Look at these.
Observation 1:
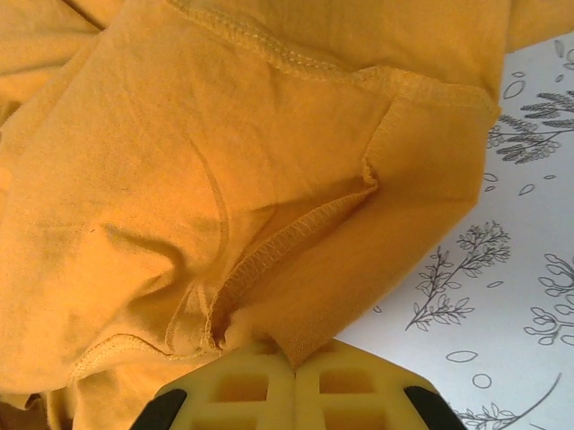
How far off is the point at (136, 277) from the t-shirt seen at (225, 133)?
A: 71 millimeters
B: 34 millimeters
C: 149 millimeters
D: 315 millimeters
A
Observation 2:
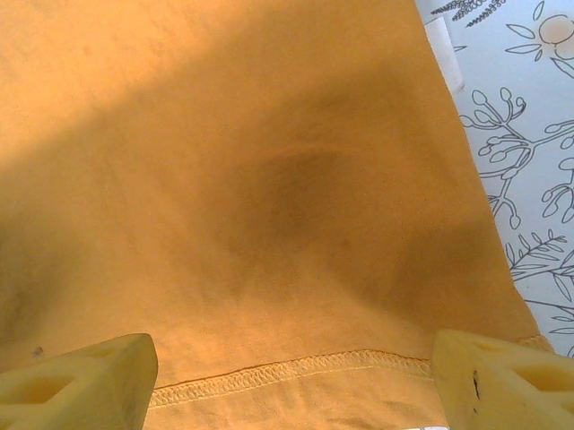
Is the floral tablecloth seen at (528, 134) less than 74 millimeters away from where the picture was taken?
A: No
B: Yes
A
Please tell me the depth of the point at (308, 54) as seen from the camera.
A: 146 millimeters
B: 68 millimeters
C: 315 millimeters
A
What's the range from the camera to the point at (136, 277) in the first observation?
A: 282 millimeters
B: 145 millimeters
B
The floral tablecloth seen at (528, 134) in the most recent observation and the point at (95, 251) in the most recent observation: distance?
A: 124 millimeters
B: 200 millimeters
B
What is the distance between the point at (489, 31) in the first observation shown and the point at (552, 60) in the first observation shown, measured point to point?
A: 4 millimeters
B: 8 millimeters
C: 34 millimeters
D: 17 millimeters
C
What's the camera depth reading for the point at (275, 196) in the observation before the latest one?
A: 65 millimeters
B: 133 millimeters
B
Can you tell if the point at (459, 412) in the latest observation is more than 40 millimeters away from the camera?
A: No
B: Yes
B
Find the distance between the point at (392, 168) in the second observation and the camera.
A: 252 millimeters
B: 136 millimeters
B
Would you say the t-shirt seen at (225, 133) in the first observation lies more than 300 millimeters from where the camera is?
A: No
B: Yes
A
